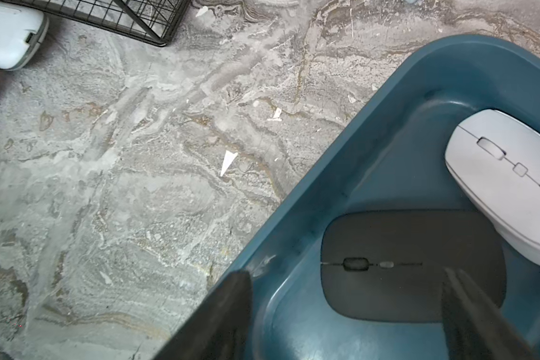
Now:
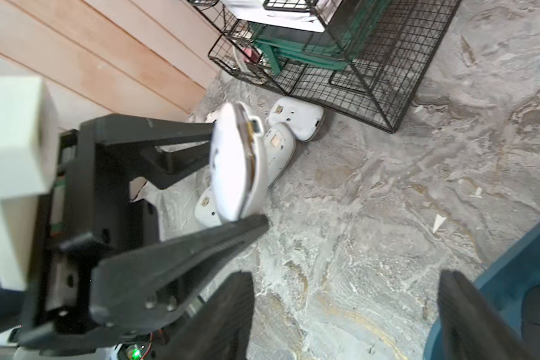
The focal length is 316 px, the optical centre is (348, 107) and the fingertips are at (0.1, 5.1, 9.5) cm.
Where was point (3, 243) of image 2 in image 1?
out of view
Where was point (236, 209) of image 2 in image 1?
out of view
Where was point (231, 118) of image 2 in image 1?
out of view
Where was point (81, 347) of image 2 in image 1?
out of view
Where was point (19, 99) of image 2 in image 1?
out of view
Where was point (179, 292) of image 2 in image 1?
out of view
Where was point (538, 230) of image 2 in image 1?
[335, 147]
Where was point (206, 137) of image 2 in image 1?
out of view
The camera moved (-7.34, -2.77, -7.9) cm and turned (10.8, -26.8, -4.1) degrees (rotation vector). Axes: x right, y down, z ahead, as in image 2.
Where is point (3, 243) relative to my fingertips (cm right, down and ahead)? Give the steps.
In image 1: out of view, so can't triangulate
Depth: about 12.5 cm
Right of the camera: about -13.7 cm
Down from the camera: about 5.1 cm
From the fingertips = (right, down, depth) - fingertips = (-13.7, 5.1, 12.5) - (0.1, 5.1, 9.5) = (-13.8, 0.0, 3.0) cm
If I closed now, would that point be between the fingertips? no
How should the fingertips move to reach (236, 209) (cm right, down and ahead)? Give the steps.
In image 1: out of view, so can't triangulate
Depth: about 16.7 cm
Right of the camera: about -5.9 cm
Down from the camera: about 5.0 cm
From the fingertips = (right, down, depth) - fingertips = (-5.9, 5.0, 16.7) - (0.1, 5.1, 9.5) = (-6.0, -0.1, 7.2) cm
If I closed now, would that point be between the fingertips? no
